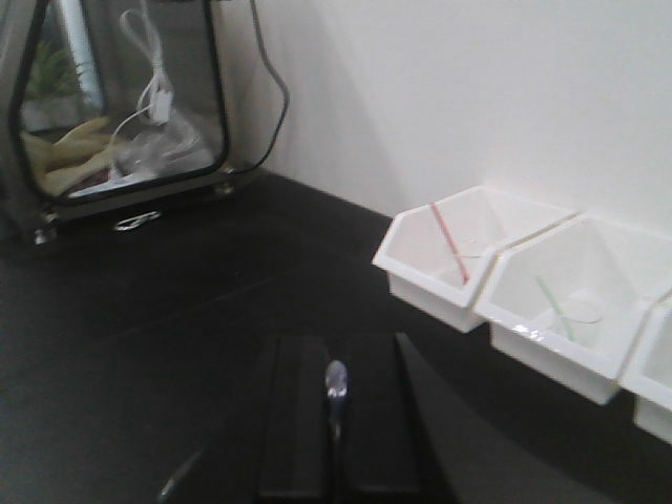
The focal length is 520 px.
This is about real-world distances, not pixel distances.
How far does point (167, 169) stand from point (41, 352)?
50.9 cm

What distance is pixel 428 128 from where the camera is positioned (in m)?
0.849

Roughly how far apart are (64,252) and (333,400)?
91.3 centimetres

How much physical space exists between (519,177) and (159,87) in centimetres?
68.2

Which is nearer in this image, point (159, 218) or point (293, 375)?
point (293, 375)

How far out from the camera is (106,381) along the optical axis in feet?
1.874

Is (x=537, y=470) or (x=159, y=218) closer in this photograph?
(x=537, y=470)

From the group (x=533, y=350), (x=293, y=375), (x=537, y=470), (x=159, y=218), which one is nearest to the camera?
(x=537, y=470)

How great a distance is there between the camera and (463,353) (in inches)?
23.49

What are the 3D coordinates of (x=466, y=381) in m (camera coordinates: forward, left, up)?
(0.553, -0.138, -0.155)

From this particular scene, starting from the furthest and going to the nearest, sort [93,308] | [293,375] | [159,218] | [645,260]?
[159,218] > [93,308] > [645,260] > [293,375]

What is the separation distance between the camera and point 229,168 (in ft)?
3.633

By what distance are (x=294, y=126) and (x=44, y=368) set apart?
706mm

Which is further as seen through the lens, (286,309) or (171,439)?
(286,309)

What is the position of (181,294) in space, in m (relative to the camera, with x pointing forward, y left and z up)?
(0.737, 0.221, -0.084)

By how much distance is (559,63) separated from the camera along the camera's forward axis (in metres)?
0.656

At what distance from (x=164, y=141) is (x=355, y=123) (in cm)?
38.3

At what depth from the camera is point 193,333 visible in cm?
64.8

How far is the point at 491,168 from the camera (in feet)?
2.552

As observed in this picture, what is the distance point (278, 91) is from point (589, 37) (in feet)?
2.210

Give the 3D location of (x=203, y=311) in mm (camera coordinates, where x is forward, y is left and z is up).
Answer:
(695, 179, -101)

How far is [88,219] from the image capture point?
0.967m

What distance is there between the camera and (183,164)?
3.491ft
